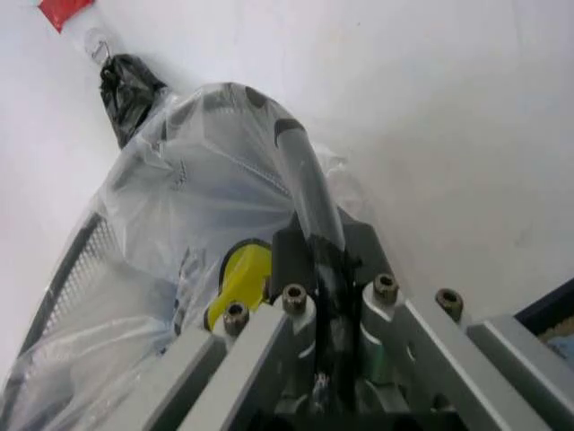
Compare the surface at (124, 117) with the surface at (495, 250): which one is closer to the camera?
The surface at (124, 117)
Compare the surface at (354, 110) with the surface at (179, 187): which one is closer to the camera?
The surface at (179, 187)
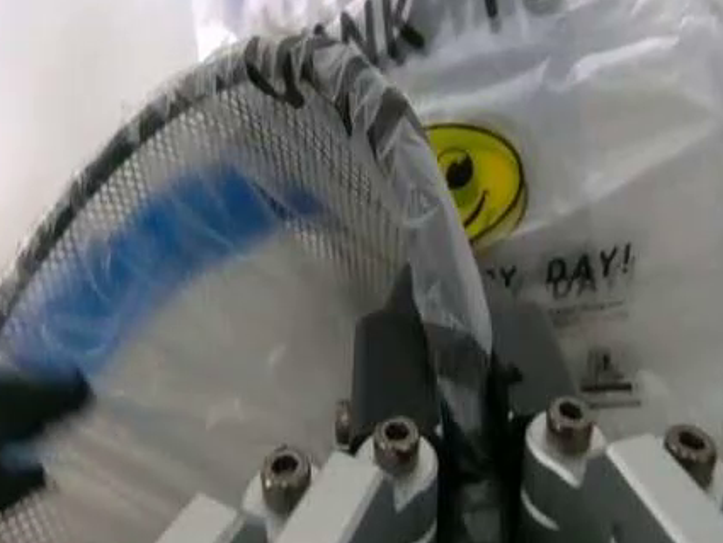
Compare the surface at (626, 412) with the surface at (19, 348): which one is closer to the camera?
The surface at (19, 348)
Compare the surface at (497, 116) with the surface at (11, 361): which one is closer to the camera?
The surface at (11, 361)
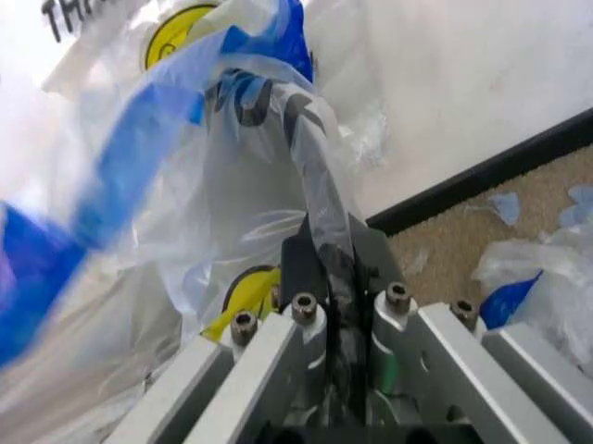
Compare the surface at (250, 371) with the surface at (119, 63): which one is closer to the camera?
The surface at (250, 371)
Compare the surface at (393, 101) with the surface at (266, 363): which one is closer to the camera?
The surface at (266, 363)
